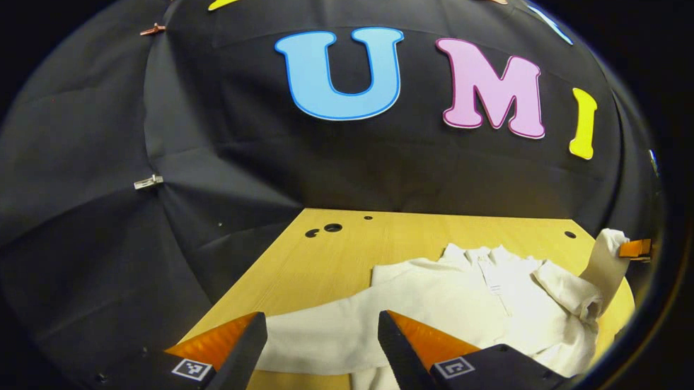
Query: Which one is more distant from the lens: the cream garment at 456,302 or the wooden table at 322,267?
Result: The wooden table
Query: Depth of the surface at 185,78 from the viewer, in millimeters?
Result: 490 mm
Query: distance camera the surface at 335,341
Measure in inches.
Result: 10.6 in
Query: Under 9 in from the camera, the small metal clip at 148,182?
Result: Nope
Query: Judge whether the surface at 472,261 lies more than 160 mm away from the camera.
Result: Yep
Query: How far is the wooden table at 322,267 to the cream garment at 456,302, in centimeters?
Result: 28.8 cm
